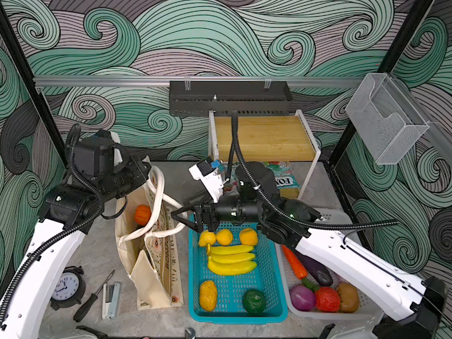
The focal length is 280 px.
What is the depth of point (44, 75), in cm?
96.1
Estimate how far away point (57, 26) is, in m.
0.849
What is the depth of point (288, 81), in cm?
94.9
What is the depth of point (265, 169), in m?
0.512
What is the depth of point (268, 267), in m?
0.851
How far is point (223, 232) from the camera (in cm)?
96.0
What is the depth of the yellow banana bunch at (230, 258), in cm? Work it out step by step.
Real size ~ 15.1 cm
Edges: (207, 258), (253, 258)
Apparent size = 253 - 207 = 46 px
Distance = focal length * real size / apparent size = 280 * 15.1 / 46 = 91.9 cm
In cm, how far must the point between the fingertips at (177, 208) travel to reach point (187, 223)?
6.2
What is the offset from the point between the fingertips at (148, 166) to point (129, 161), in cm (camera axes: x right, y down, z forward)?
-2.5, -0.4, -10.5
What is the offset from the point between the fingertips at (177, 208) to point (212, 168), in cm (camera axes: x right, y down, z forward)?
7.5, -8.8, -7.2
